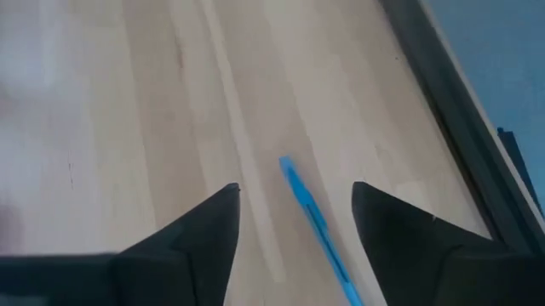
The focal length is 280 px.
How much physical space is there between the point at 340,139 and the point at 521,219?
131 millimetres

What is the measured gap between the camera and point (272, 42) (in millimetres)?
259

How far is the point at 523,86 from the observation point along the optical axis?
0.213 metres

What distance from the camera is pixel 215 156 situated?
0.241m

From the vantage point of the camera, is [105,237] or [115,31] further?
[115,31]

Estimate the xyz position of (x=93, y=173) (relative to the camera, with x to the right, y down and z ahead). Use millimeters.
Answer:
(-160, 19, 248)

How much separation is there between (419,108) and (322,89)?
8.1 cm

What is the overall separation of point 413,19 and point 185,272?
0.262m

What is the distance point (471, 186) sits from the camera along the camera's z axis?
20.3 centimetres

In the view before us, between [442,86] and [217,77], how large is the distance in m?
0.190

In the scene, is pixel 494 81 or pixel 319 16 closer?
pixel 494 81

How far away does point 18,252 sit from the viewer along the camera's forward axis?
0.794ft

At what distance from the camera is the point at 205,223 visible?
71mm

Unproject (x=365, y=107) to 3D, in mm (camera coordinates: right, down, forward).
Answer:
(79, -38, 233)

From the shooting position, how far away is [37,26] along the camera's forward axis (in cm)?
29.2

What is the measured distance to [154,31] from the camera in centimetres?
27.5

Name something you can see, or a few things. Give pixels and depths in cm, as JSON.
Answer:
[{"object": "blue pen", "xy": [317, 228], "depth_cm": 21.2}]
